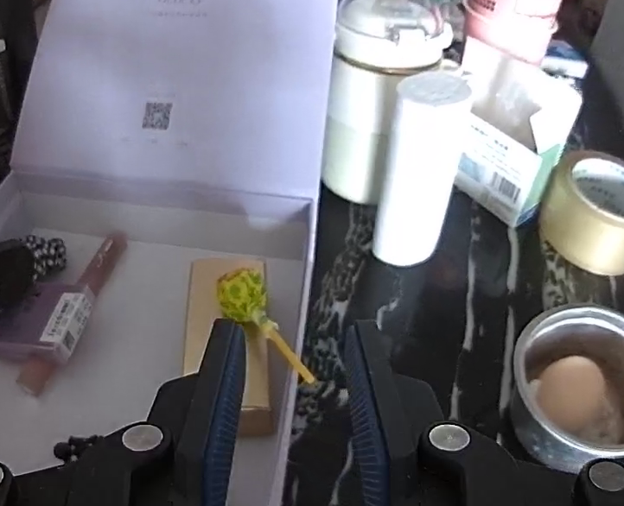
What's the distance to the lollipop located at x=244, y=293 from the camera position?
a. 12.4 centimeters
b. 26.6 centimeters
b
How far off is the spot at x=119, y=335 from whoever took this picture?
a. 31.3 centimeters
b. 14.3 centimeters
a
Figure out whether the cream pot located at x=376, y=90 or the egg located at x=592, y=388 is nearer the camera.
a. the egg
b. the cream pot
a
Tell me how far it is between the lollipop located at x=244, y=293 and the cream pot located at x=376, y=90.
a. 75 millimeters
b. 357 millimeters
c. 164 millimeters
c
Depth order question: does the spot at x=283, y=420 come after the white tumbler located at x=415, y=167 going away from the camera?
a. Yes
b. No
b
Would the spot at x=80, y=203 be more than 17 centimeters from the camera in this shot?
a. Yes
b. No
a
